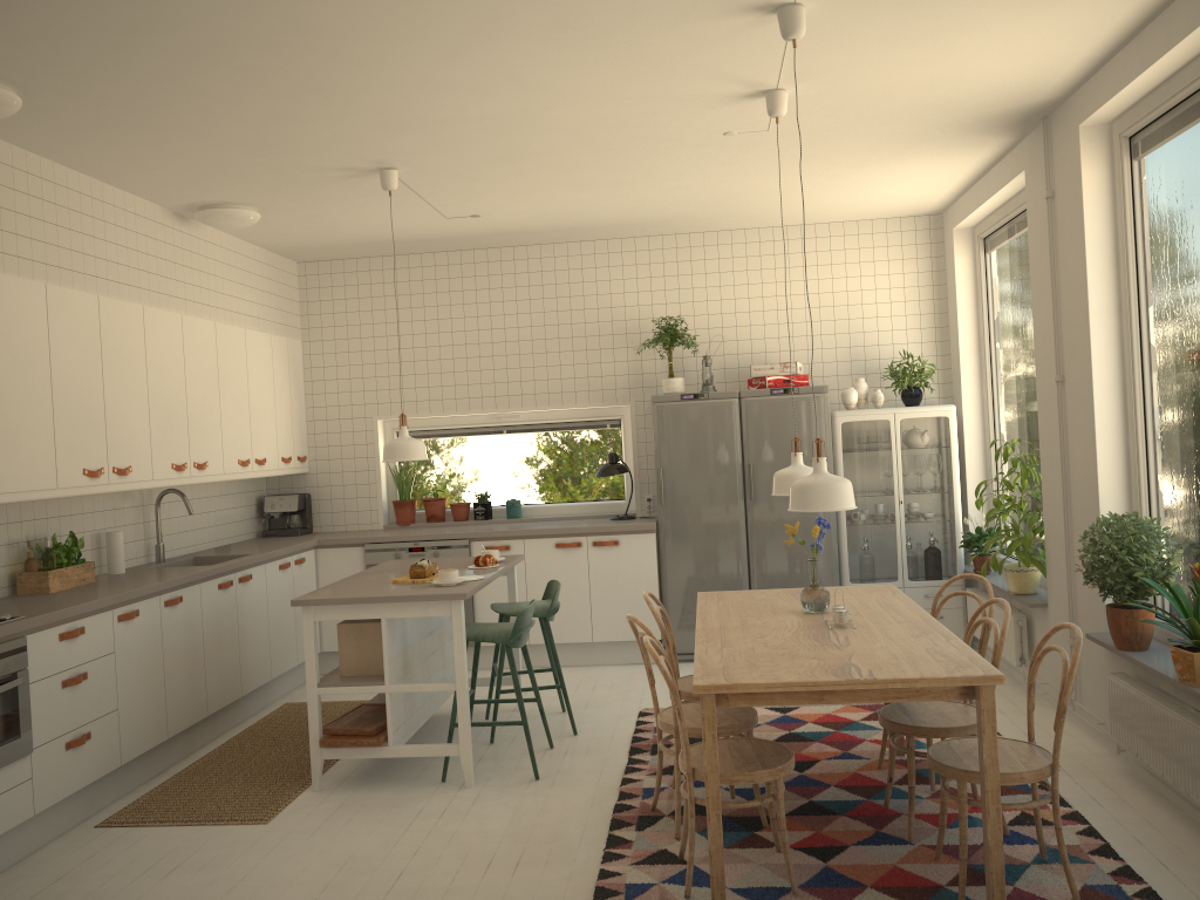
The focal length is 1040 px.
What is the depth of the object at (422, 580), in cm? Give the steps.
Opposite edges: (391, 580), (459, 577)
Real size: about 33.1 cm
Size in pixels = sqrt((459 - 391)^2 + (580 - 577)^2) = 68 px
Depth = focal length * real size / size in pixels = 1040 * 33.1 / 68 = 506.2 cm
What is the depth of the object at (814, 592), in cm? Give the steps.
Opposite edges: (817, 515), (817, 613)
Real size: about 39.1 cm
Size in pixels = 613 - 515 = 98 px
Depth = focal length * real size / size in pixels = 1040 * 39.1 / 98 = 414.9 cm
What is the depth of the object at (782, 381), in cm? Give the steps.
Opposite edges: (747, 383), (808, 380)
Real size: about 41.1 cm
Size in pixels = sqrt((808 - 747)^2 + (383 - 380)^2) = 61 px
Depth = focal length * real size / size in pixels = 1040 * 41.1 / 61 = 700.7 cm
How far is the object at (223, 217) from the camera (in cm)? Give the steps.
Opposite edges: (194, 213), (260, 219)
Real size: about 37.2 cm
Size in pixels = sqrt((260 - 194)^2 + (219 - 213)^2) = 66 px
Depth = focal length * real size / size in pixels = 1040 * 37.2 / 66 = 586.2 cm
